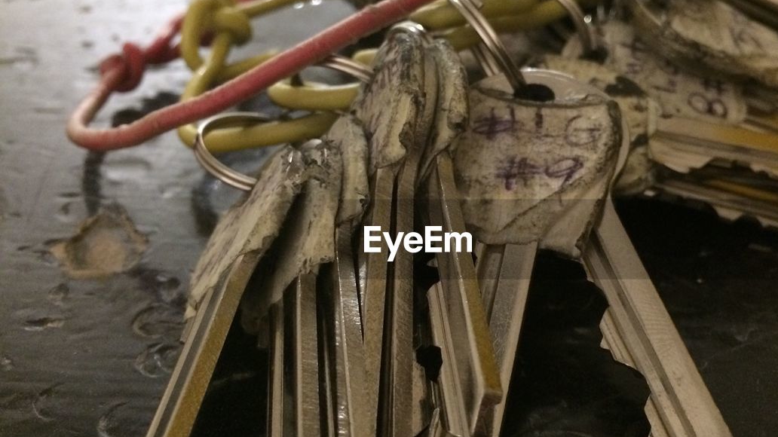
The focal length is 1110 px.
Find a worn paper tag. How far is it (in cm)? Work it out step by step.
Position in the image: (300, 233)
Opposite edges: (252, 331), (337, 146)
Apparent span = sqrt((337 - 252)**2 + (331 - 146)**2) = 204 px
Physical span ~ 2.5 cm
Distance = focal length * physical span / apparent span = 1110 * 2.5 / 204 = 13.6 cm
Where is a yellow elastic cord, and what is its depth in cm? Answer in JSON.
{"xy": [343, 95], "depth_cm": 16.0}
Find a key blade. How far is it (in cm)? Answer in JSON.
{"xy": [398, 336], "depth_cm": 12.5}
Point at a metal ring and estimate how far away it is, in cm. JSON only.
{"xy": [485, 34], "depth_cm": 15.4}
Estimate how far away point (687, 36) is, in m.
0.162
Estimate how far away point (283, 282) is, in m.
0.133
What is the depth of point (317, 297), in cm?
13.2
